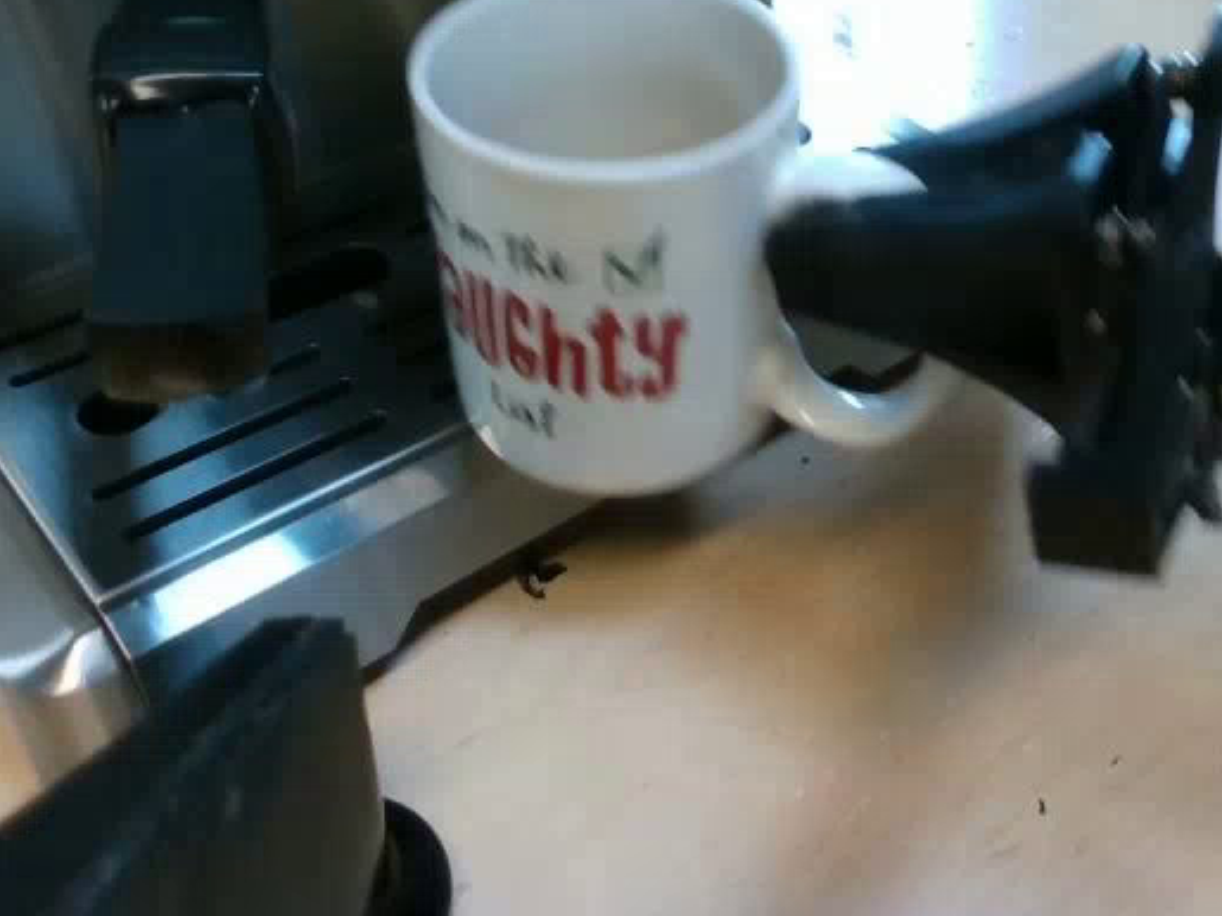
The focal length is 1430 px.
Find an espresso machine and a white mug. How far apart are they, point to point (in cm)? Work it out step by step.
Espresso machine: at (228, 442), depth ~ 34.6 cm
White mug: at (603, 107), depth ~ 33.8 cm
Offset across the image ~ 12.0 cm
Depth offset = 34.6 - 33.8 = 0.8 cm
Straight-line distance = sqrt(offset across the image**2 + depth offset**2) = sqrt(12.0**2 + 0.8**2) = 12.0 cm
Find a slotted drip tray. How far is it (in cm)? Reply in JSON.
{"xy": [145, 490], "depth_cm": 33.1}
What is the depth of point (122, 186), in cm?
19.2
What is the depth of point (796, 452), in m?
0.442
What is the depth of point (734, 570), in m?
0.405
